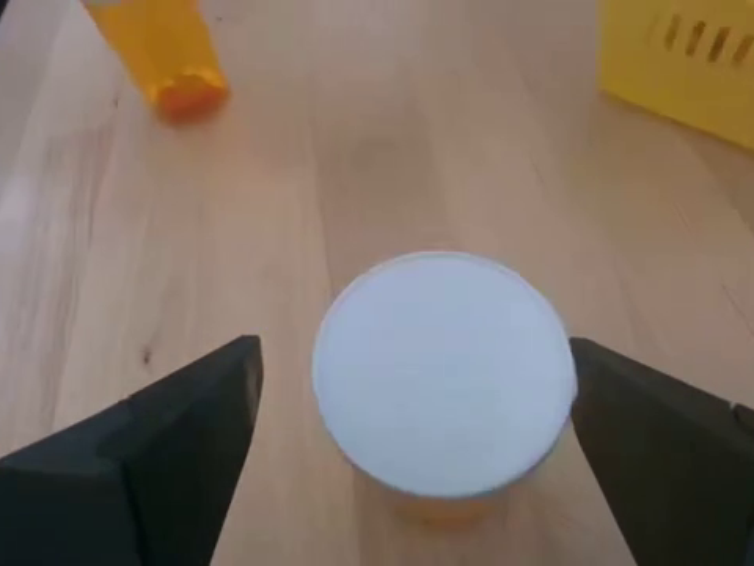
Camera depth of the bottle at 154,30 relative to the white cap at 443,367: farther.
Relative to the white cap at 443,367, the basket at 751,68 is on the right in the image.
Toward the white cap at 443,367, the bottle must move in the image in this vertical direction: down.
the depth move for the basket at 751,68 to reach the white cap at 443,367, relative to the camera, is closer
